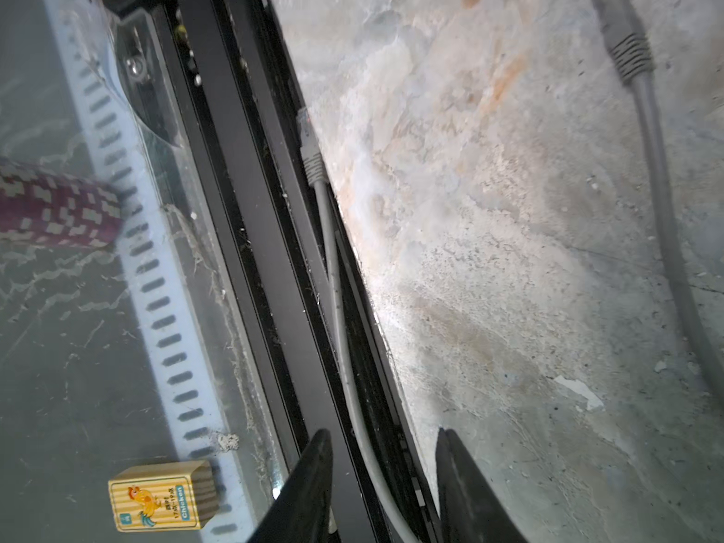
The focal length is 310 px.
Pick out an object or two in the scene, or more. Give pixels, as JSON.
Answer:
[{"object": "pale cable", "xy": [339, 308]}]

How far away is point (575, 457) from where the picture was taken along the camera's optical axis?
5.64 inches

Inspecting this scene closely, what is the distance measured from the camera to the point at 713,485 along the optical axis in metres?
0.128

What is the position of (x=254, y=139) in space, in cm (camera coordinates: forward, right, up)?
(17.9, -6.0, 7.0)

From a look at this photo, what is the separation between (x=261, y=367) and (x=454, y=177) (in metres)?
0.144

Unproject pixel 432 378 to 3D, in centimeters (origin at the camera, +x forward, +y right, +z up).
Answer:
(16.0, 3.7, -5.1)

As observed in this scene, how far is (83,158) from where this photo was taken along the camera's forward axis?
208 mm

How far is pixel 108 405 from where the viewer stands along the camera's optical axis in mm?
214

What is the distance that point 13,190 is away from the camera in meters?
0.155

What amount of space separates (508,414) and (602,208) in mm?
101

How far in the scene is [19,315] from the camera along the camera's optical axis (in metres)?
0.231

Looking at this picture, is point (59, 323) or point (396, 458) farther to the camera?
point (59, 323)

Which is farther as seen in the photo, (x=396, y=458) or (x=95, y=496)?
(x=95, y=496)

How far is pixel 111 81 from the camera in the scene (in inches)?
7.87

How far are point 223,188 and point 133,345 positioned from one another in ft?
0.358

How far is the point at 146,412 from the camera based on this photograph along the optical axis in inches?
8.12

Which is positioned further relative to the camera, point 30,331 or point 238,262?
point 30,331

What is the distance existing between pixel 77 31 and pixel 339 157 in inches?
7.38
